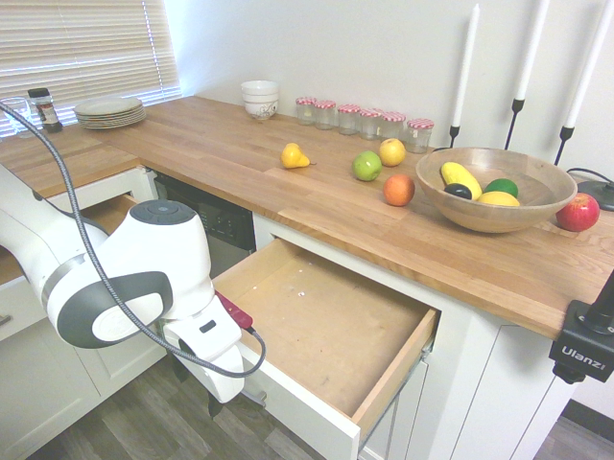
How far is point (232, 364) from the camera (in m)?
0.47
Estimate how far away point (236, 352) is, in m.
0.48
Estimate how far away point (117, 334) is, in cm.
38.1
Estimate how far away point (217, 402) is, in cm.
54.7
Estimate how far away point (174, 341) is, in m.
0.46
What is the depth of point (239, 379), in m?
0.49
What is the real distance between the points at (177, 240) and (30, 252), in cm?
16.4
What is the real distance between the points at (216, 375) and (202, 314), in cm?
7.5
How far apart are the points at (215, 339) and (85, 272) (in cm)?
16.5
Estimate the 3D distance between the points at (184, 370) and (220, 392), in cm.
16.9
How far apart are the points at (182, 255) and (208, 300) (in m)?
0.09
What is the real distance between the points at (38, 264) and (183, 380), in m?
0.32
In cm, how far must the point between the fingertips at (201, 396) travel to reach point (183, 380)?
4.1
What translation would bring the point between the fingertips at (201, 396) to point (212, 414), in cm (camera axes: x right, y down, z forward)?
2.7, 1.0, -4.0
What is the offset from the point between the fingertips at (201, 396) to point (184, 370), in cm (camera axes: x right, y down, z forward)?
-3.0, -4.0, 0.5
